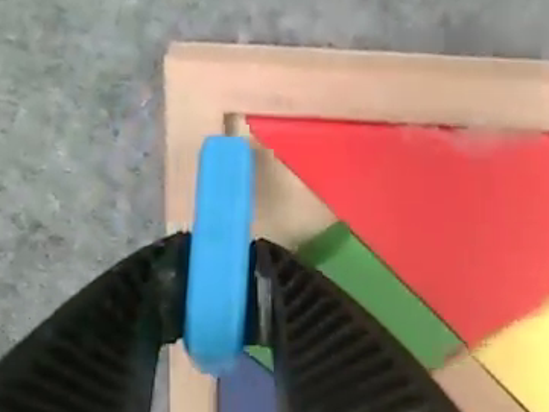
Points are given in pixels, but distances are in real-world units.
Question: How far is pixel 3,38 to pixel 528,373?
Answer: Approximately 5.5 inches.

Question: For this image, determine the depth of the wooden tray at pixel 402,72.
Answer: Approximately 5.0 inches.

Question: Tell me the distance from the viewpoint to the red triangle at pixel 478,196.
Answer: Approximately 5.6 inches.

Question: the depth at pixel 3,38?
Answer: Approximately 4.9 inches.

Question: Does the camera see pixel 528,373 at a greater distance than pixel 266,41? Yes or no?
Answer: Yes.

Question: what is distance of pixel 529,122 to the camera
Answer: Approximately 5.3 inches.

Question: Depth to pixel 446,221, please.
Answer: Approximately 5.7 inches.

